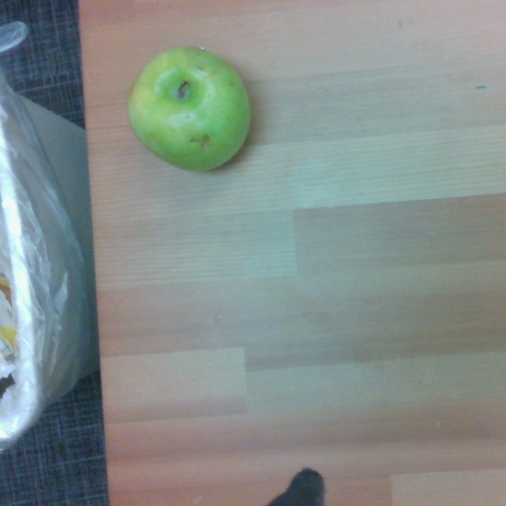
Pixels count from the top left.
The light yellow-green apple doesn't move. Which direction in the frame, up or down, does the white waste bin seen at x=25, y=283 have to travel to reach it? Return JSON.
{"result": "up"}
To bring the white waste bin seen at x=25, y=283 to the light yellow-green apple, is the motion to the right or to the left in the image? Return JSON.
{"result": "right"}
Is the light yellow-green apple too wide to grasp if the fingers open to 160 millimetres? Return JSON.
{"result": false}
